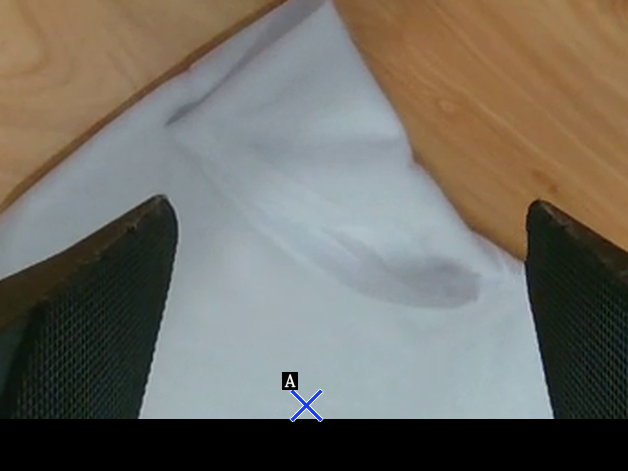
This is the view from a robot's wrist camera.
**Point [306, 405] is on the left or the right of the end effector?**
left

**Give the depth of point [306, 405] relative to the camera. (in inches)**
13.3

